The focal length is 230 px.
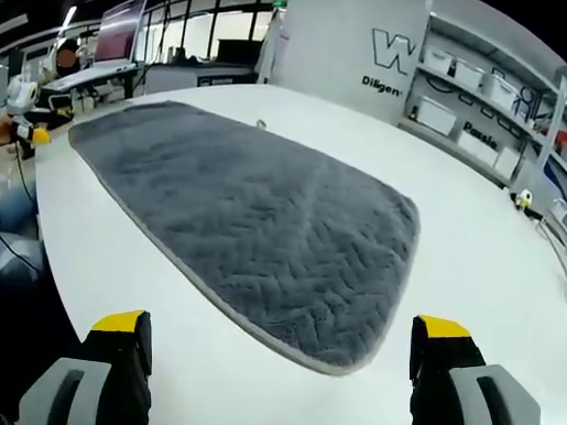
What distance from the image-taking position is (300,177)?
32.7 centimetres

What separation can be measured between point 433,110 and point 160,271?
2410 millimetres

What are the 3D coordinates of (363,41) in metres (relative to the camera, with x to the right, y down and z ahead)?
(0.937, -1.954, 2.029)

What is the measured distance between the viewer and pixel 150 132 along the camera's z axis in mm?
378

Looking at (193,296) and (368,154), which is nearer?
(193,296)

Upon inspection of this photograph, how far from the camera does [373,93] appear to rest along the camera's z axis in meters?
2.307

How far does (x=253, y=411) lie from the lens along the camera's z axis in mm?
105

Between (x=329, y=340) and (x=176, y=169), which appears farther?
(x=176, y=169)

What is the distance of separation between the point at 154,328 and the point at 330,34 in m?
3.025

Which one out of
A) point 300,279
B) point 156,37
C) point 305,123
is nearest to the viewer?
point 300,279

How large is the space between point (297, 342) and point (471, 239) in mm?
364

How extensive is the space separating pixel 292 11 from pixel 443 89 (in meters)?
1.987

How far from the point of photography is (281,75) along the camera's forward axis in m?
2.600

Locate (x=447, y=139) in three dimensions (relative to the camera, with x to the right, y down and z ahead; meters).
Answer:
(1.522, -0.673, 1.696)

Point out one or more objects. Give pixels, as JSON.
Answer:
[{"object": "table", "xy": [484, 255]}]

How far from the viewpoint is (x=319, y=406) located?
112 mm

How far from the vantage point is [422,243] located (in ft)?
0.890

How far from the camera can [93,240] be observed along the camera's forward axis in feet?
0.570
